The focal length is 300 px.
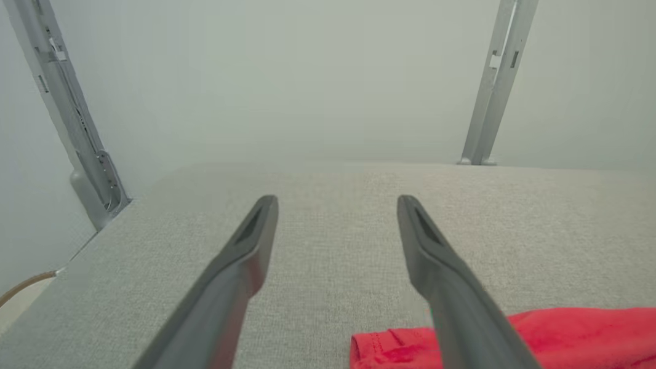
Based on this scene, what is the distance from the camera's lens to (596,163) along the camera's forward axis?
2.491ft

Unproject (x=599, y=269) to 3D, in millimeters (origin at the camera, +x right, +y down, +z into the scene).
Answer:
(257, 80, 275)

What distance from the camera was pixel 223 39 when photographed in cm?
65.6

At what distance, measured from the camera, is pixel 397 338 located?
213 mm

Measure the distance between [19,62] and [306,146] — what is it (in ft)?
1.969

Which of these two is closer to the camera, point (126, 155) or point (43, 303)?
point (43, 303)

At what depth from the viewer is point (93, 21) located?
63.9 cm

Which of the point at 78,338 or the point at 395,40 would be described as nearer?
the point at 78,338

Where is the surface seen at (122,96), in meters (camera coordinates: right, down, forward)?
(-0.511, -0.220, 0.731)

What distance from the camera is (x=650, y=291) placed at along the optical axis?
9.99 inches

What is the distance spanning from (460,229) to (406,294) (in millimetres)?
112

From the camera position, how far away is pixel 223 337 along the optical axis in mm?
64

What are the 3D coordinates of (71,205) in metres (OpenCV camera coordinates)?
(-0.598, 0.049, 0.675)

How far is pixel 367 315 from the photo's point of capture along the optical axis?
240mm

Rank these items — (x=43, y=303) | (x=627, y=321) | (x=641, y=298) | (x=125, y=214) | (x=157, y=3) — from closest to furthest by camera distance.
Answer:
(x=627, y=321) → (x=641, y=298) → (x=43, y=303) → (x=125, y=214) → (x=157, y=3)

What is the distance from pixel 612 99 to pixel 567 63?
155 millimetres

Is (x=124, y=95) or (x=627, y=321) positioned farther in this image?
(x=124, y=95)

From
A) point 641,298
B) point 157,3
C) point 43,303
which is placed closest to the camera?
point 641,298

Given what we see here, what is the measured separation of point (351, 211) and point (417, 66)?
0.460 meters

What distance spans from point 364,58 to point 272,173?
37.9cm

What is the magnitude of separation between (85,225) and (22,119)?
0.288 m

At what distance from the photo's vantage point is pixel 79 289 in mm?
275

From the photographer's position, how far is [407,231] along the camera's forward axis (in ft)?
0.307
